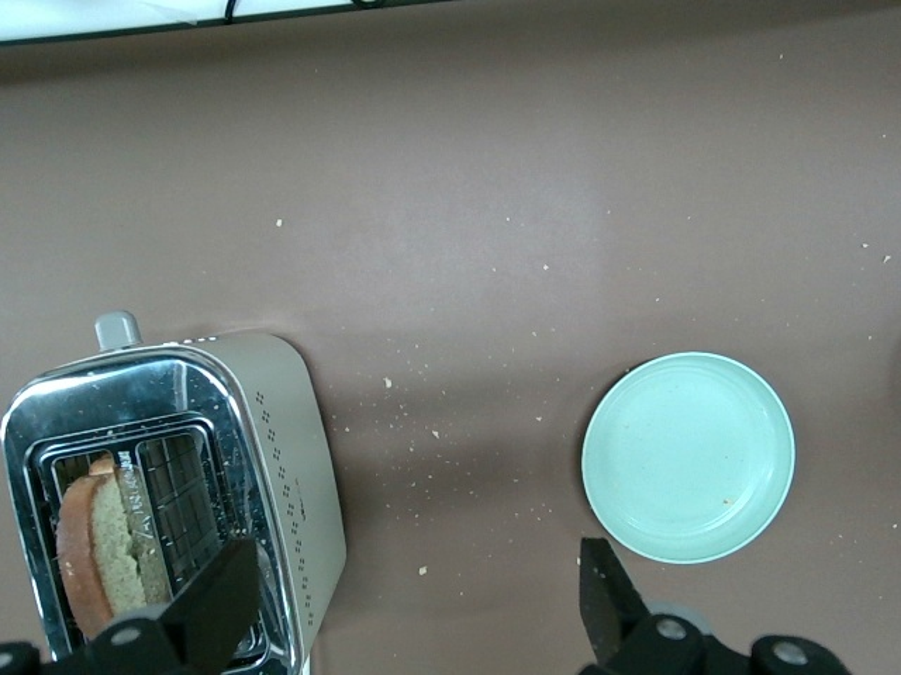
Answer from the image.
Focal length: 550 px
If you covered the right half of this photo with your hand, would most of the toaster still be visible?
Answer:
yes
To remove the blue plate located at (x=690, y=442) from the shot by discarding one half, left or right, which half goes?
Answer:
right
